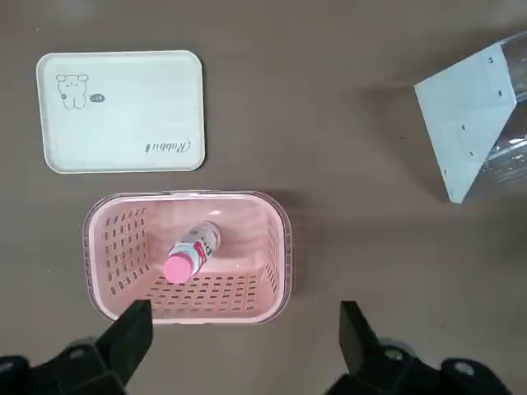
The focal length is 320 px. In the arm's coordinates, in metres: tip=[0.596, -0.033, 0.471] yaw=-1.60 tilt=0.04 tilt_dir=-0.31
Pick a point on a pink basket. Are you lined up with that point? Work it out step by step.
Pink basket: pixel (242, 287)
Going straight down, the gripper lands at: (262, 205)
Gap right in the picture ~ -0.036 m
Gap up in the picture ~ -0.141 m
Picture right, in the arm's axes = (cos(yaw), sin(yaw)) = (cos(-1.60), sin(-1.60)) = (-0.029, -1.000)
Picture up, in the arm's axes = (-sin(yaw), cos(yaw)) = (1.000, -0.029)
Move = gap right * picture right + gap up * picture up = -0.036 * (-0.029, -1.000) + (-0.141) * (1.000, -0.029) = (-0.140, 0.040) m
Target = tip + move = (0.596, -0.033) + (-0.140, 0.040) = (0.456, 0.007) m
Distance to move = sqrt((-0.140)**2 + 0.040**2) = 0.146 m
Lined up (within 0.02 m)? 0.146 >= 0.02, so no
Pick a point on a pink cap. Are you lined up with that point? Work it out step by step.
Pink cap: pixel (178, 267)
Going straight down, the gripper lands at: (262, 205)
Gap right in the picture ~ -0.111 m
Gap up in the picture ~ -0.063 m
Picture right, in the arm's axes = (cos(yaw), sin(yaw)) = (cos(-1.60), sin(-1.60)) = (-0.029, -1.000)
Picture up, in the arm's axes = (-sin(yaw), cos(yaw)) = (1.000, -0.029)
Move = gap right * picture right + gap up * picture up = -0.111 * (-0.029, -1.000) + (-0.063) * (1.000, -0.029) = (-0.060, 0.113) m
Target = tip + move = (0.596, -0.033) + (-0.060, 0.113) = (0.536, 0.080) m
Distance to move = sqrt((-0.060)**2 + 0.113**2) = 0.128 m
Lined up (within 0.02 m)? 0.128 >= 0.02, so no
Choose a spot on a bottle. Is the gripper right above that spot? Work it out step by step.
Bottle: pixel (196, 246)
Going straight down, the gripper lands at: (262, 205)
Gap right in the picture ~ -0.097 m
Gap up in the picture ~ -0.045 m
Picture right, in the arm's axes = (cos(yaw), sin(yaw)) = (cos(-1.60), sin(-1.60)) = (-0.029, -1.000)
Picture up, in the arm's axes = (-sin(yaw), cos(yaw)) = (1.000, -0.029)
Move = gap right * picture right + gap up * picture up = -0.097 * (-0.029, -1.000) + (-0.045) * (1.000, -0.029) = (-0.042, 0.098) m
Target = tip + move = (0.596, -0.033) + (-0.042, 0.098) = (0.554, 0.065) m
Distance to move = sqrt((-0.042)**2 + 0.098**2) = 0.107 m
Lined up (within 0.02 m)? 0.107 >= 0.02, so no
